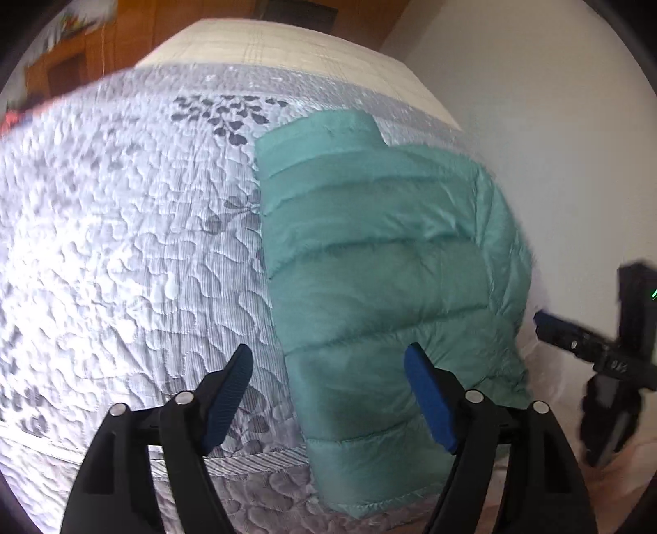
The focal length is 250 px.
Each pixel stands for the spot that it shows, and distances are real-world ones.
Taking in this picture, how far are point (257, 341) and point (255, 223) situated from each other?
114 millimetres

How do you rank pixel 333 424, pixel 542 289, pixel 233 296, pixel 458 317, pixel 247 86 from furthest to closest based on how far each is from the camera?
1. pixel 542 289
2. pixel 247 86
3. pixel 233 296
4. pixel 458 317
5. pixel 333 424

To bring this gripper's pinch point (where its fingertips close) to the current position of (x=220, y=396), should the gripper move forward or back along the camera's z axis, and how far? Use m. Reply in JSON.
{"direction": "back", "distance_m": 0.056}

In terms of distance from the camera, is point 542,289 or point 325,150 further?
point 542,289

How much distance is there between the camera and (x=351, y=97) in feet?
1.407

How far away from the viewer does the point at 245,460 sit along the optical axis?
0.499 feet

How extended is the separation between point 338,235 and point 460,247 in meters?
0.096

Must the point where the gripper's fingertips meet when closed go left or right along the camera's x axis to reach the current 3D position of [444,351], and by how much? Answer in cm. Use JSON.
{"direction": "right", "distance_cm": 7.7}

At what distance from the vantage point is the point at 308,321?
0.488 feet

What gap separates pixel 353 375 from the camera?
5.28 inches

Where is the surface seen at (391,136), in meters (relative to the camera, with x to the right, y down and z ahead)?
(0.116, -0.266, 0.403)

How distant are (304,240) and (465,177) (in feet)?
0.518

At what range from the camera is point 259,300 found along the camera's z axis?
0.209 metres

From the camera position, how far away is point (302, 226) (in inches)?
6.66

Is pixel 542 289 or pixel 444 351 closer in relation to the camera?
pixel 444 351

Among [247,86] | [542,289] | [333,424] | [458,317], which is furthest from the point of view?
[542,289]

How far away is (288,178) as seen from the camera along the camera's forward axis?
18.8 cm

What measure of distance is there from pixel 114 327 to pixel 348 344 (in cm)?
18.9

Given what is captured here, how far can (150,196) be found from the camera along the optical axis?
20.2 cm

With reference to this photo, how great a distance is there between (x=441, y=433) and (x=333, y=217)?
142 mm

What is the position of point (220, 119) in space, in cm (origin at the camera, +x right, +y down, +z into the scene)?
(-15.0, -22.4, 27.3)

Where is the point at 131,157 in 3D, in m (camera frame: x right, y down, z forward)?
(-0.239, -0.148, 0.206)

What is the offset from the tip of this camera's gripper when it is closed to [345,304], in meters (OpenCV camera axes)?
(0.010, -0.021, 0.016)

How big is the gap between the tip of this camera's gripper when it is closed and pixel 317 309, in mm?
26

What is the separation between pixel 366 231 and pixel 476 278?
9.5 cm

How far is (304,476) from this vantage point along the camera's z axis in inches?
6.35

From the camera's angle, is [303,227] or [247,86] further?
[247,86]
